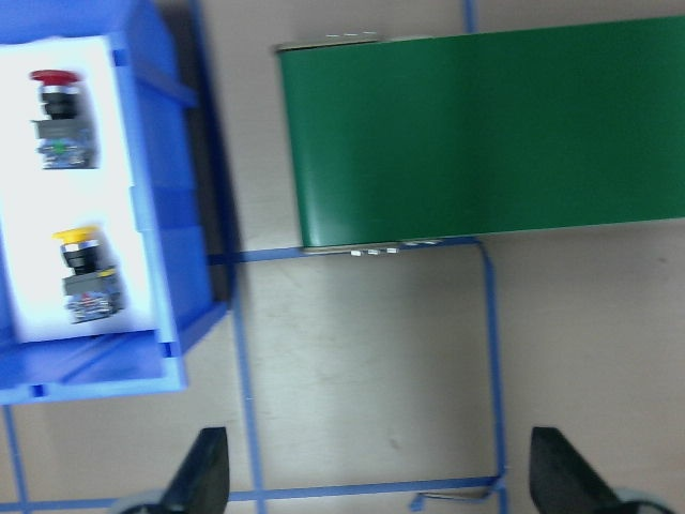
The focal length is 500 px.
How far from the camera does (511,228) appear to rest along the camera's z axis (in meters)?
0.388

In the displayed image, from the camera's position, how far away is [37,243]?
441 millimetres

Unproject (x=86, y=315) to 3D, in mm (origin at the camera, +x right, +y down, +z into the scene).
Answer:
(-220, 48, 422)

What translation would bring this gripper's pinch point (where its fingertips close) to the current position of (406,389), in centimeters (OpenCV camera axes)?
(4.6, 6.8, 31.7)

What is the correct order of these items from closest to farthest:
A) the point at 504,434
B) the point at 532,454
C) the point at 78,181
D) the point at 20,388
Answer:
the point at 532,454
the point at 20,388
the point at 78,181
the point at 504,434

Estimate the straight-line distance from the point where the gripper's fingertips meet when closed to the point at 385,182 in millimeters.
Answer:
257

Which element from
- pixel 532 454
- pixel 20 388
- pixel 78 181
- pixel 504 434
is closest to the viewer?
pixel 532 454

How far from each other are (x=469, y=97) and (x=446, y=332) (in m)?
0.213

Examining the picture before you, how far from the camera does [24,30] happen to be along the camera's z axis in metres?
0.413

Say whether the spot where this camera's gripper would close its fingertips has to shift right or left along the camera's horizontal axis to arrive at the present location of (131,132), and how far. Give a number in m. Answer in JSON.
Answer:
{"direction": "left", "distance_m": 0.149}

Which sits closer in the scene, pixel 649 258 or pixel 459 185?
pixel 459 185

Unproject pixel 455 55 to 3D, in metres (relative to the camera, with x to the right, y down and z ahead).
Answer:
(0.083, -0.154, 0.376)

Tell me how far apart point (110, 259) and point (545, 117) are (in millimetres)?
383

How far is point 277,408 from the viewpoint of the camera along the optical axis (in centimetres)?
48.1

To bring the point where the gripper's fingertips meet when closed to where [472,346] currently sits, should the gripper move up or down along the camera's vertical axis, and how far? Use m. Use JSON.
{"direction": "down", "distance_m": 0.025}

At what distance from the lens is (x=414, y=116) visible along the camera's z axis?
1.254 feet

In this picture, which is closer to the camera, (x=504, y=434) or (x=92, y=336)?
(x=92, y=336)

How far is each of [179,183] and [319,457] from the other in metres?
0.292

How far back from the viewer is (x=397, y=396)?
47.8cm

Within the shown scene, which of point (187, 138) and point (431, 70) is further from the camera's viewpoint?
point (187, 138)

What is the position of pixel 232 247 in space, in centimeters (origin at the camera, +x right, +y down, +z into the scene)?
(-10.5, -1.0, 46.2)

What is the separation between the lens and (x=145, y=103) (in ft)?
1.090

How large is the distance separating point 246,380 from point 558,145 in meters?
0.344

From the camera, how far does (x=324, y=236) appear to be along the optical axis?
0.392 m

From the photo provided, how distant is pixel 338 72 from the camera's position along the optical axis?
1.239ft

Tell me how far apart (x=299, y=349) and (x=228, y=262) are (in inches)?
4.17

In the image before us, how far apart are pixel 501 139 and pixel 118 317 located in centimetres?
36.1
